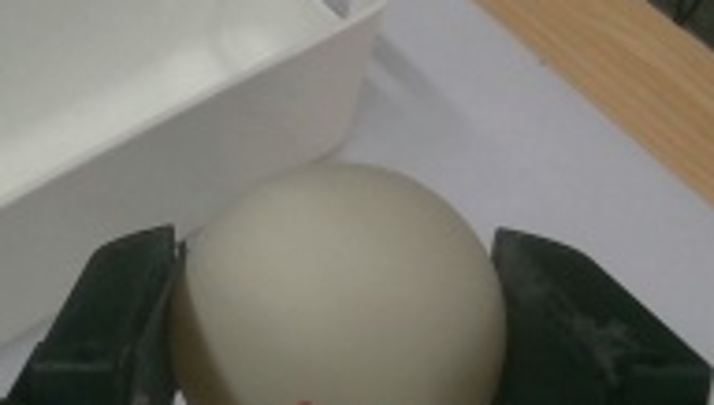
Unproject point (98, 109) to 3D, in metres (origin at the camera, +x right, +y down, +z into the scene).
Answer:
(-0.120, -0.043, 0.363)

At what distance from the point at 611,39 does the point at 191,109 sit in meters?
0.28

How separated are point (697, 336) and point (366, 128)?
0.17 metres

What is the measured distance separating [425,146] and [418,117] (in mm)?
18

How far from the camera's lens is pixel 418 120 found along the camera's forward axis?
38.9 cm

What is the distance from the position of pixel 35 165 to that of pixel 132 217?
0.302ft

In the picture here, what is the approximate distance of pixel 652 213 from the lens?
0.38 meters

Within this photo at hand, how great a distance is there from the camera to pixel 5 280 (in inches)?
10.34

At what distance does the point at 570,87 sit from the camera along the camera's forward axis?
41.1cm

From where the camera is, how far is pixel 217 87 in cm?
26.4

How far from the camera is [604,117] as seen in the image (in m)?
0.40

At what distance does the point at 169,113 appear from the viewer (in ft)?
0.84

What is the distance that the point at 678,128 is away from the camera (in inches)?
16.94

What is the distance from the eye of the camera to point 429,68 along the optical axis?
407 millimetres

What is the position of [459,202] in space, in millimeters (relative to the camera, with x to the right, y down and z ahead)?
(44, 1, 367)

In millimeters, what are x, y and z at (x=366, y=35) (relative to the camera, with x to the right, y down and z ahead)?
(2, -60, 301)
